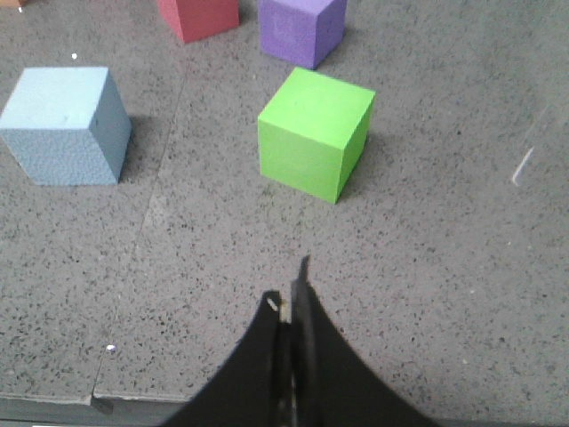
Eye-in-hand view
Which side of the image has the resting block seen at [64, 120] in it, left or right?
left
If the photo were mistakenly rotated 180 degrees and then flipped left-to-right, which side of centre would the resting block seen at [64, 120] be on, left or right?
left
